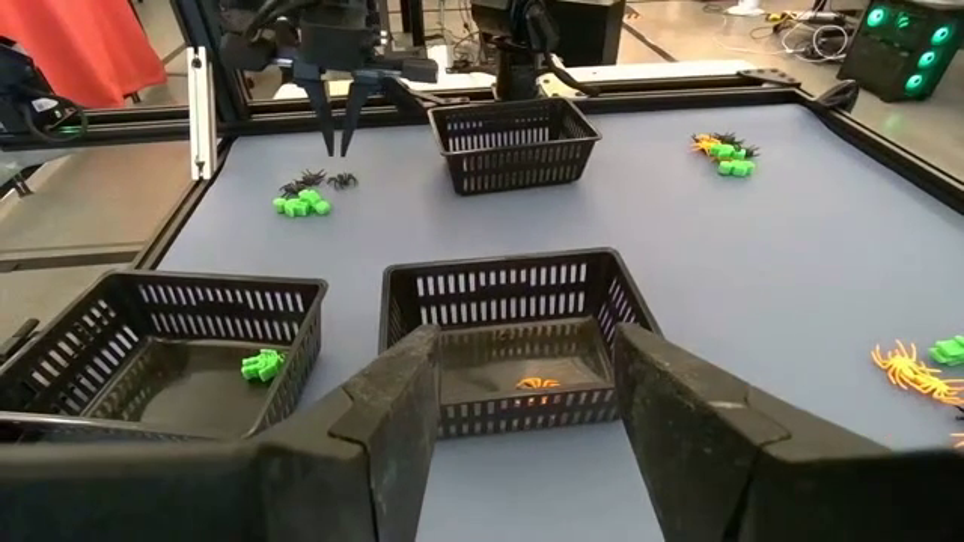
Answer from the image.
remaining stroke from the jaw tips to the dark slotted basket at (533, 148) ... 369 millimetres
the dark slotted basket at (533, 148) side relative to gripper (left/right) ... right
